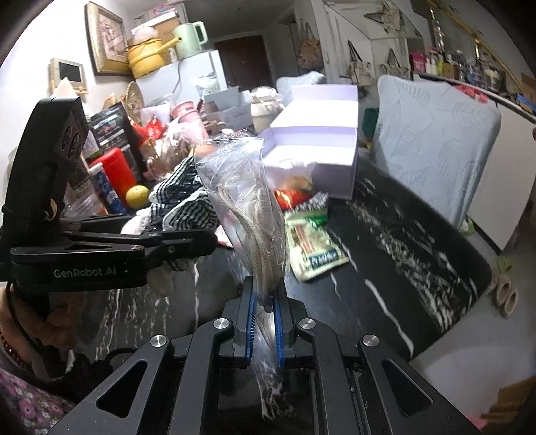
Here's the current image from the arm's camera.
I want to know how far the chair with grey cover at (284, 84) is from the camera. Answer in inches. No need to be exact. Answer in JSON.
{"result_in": 33}

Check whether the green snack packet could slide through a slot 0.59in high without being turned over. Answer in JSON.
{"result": false}

